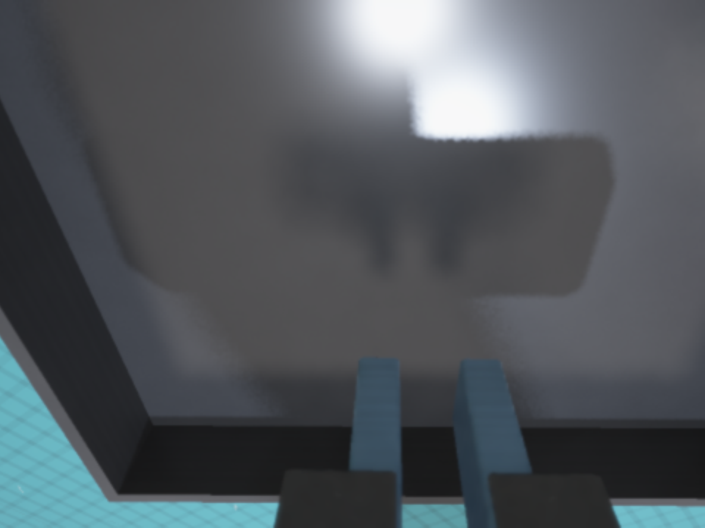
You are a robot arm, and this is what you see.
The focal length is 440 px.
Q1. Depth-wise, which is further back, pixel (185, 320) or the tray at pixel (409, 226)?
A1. Pixel (185, 320).

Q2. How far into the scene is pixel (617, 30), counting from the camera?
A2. Approximately 9.1 centimetres.

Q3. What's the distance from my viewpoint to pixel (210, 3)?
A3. Approximately 9.5 centimetres.

